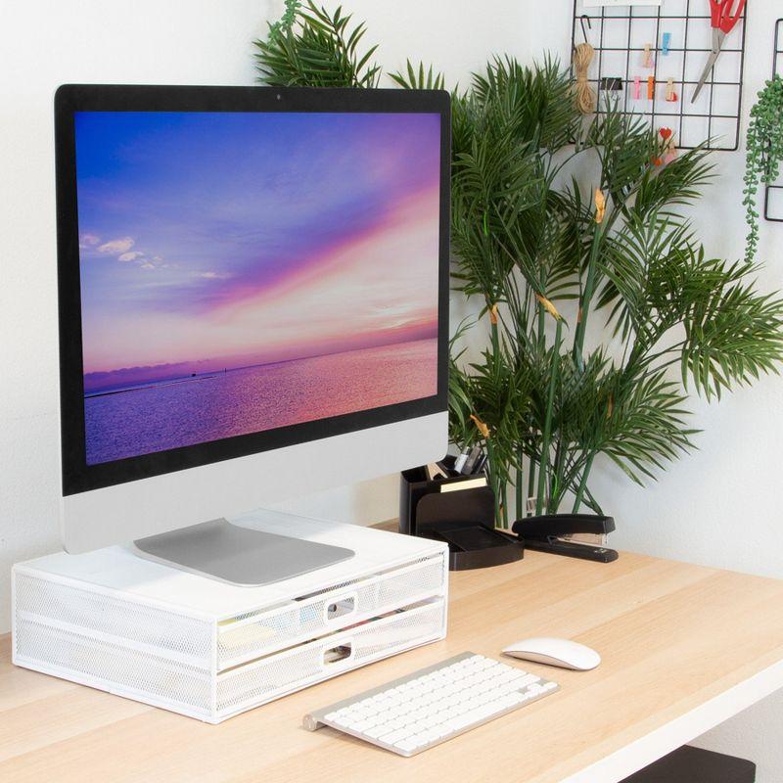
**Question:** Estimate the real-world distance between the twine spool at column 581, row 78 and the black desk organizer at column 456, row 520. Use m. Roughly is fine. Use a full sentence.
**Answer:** The distance separating the twine spool at column 581, row 78 and the black desk organizer at column 456, row 520 is roughly 0.8 metres.

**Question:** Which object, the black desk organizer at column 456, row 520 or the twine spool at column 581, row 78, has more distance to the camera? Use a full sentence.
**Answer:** From the camera's viewpoint, the farther of the black desk organizer at column 456, row 520 and the twine spool at column 581, row 78 is the twine spool.

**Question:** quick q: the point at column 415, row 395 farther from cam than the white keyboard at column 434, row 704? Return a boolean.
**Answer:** true

